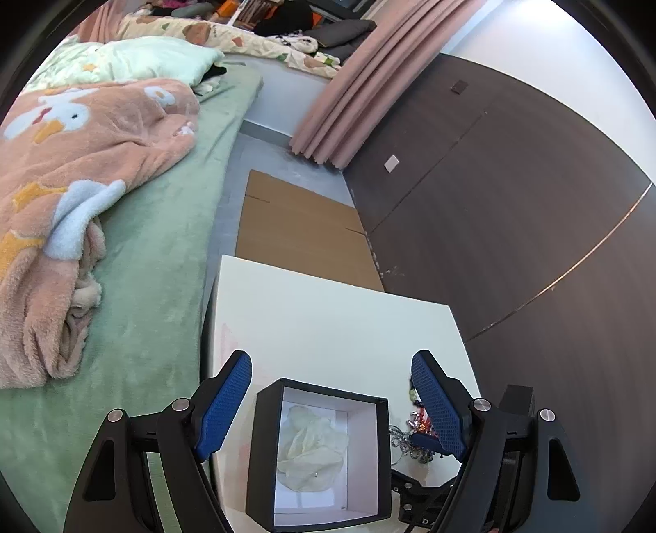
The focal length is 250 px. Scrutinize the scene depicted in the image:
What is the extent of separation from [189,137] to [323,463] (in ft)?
1.600

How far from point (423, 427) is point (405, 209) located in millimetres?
1034

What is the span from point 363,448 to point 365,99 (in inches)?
61.46

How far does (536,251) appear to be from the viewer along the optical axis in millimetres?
581

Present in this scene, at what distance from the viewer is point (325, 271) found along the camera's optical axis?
102.6 cm

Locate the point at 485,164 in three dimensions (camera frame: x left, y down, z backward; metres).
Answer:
(-0.607, -0.472, -0.768)

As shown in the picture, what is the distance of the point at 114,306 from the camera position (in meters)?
0.167

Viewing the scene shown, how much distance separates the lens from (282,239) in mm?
1003

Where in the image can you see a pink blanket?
(82, 163)

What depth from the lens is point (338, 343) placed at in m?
0.291

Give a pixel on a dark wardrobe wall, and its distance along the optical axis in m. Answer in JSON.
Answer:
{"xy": [512, 204], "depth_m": 0.668}

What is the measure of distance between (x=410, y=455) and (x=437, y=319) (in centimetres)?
26.0

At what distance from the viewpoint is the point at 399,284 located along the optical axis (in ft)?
3.547

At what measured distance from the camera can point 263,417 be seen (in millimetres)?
170

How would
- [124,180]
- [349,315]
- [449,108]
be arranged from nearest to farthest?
[124,180] → [349,315] → [449,108]

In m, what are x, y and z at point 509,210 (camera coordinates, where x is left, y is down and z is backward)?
(-0.613, -0.255, -0.678)

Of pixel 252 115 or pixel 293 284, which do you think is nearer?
pixel 293 284

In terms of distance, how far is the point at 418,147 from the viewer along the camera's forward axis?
3.586 feet

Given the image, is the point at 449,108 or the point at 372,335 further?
the point at 449,108
